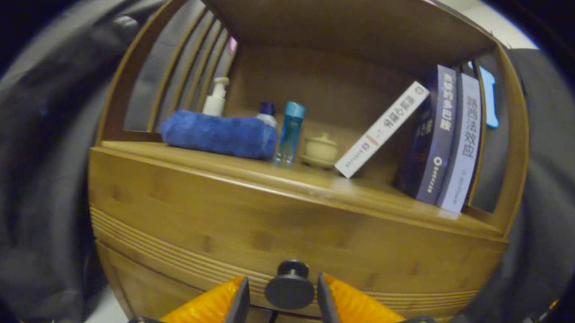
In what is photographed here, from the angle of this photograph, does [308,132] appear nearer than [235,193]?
No

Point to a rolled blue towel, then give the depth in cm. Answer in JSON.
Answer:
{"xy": [219, 134], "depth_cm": 28.3}

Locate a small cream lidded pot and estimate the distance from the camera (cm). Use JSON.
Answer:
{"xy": [319, 149], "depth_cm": 41.8}

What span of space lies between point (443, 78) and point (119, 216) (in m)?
0.509

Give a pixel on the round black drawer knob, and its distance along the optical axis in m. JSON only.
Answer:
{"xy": [289, 288], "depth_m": 0.121}

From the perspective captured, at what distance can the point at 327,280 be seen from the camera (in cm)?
12.3

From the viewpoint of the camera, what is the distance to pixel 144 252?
168mm

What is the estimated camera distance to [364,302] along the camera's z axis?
87mm

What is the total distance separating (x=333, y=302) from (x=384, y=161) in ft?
1.550

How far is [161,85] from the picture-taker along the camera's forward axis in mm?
299

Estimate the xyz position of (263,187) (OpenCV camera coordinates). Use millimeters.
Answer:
(-19, 24, 170)

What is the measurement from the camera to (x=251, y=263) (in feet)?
0.546

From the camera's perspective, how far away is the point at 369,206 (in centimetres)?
17.1

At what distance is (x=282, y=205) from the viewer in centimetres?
16.7

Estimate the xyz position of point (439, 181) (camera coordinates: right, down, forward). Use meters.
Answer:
(0.224, 0.023, 0.259)

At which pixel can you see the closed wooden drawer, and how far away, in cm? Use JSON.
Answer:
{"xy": [255, 231], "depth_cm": 16.7}

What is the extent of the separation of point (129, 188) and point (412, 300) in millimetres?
338

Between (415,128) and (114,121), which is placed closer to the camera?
(114,121)

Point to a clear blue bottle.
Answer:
(290, 131)

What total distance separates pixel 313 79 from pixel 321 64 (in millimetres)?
58

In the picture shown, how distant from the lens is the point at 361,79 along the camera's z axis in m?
0.512

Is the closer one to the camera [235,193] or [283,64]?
[235,193]

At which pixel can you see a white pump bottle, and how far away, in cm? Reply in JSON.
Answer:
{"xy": [216, 97], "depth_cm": 44.6}
